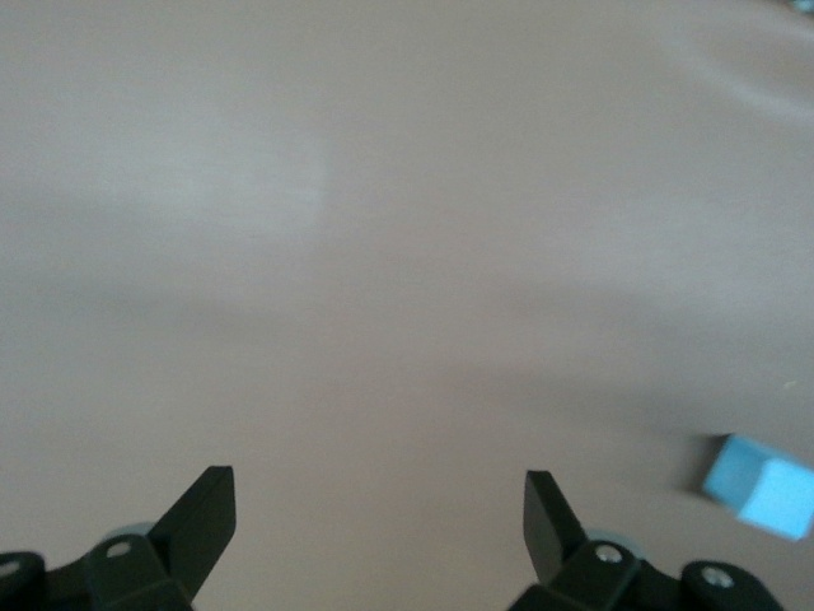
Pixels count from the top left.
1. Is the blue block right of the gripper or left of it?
Right
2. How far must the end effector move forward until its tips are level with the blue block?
Approx. 0.258 meters
